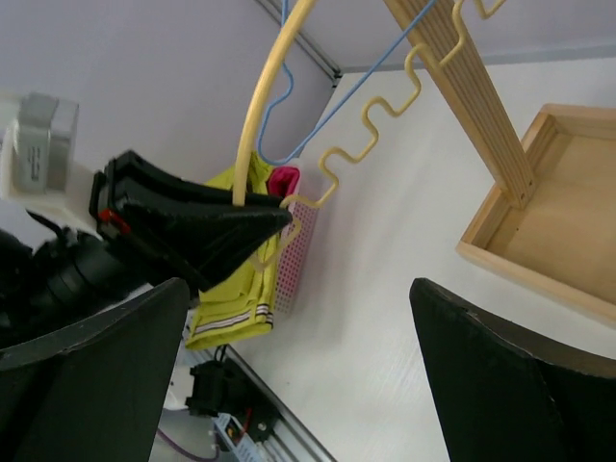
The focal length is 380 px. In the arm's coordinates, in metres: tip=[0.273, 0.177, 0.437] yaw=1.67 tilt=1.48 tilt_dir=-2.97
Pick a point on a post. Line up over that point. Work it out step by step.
Post: at (467, 89)
Going straight down, the gripper lands at: (538, 409)
Offset right in the image ~ 0.067 m, after correcting for the viewing angle (in raw pixels, the point is left of the landing spot)
Offset up in the image ~ 0.248 m
Image right, in the arm's axes = (cos(yaw), sin(yaw)) = (cos(1.67), sin(1.67)) = (-0.099, 0.995)
Image up, in the arm's axes = (-sin(yaw), cos(yaw)) = (-0.995, -0.099)
Move = offset right * image right + offset up * image up = 0.067 * (-0.099, 0.995) + 0.248 * (-0.995, -0.099) = (-0.253, 0.042) m
Target = tip + move = (0.273, 0.177) + (-0.253, 0.042) = (0.020, 0.219) m
Length of the move = sqrt((-0.253)**2 + 0.042**2) = 0.256 m
Already lined up (within 0.02 m)? 0.256 >= 0.02, so no
